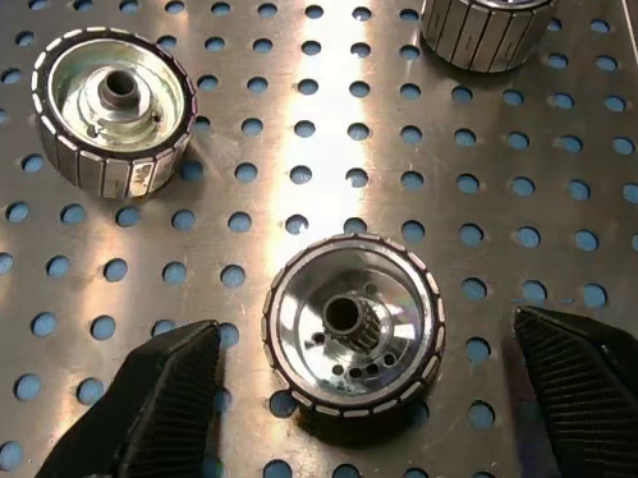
> What's the z-distance of pixel (412,302) from the camera in inches? Tell me briefly.
About 4.2 inches.
> Is the distance from the camera to pixel (142,180) greater than the distance to pixel (567,28)?
No.
> Give me the range from the camera to pixel (238,427). (Unit: inches) Tell me briefly.
The depth is 4.4 inches.
> How far is pixel (46,357) from me, looking through this camera in inches? Tell me briefly.
Approximately 4.7 inches.
> Estimate the camera's range to pixel (336,230). (Unit: inches) Tell me briefly.
Its depth is about 5.2 inches.
> Tell me how far into the scene pixel (274,270) sits, measured from the camera. (Unit: inches) Tell me briefly.
5.0 inches or so.
> Give me the direct distance from pixel (238,427) to pixel (336,230). (Unit: inches) Tell me briefly.
Just about 2.1 inches.
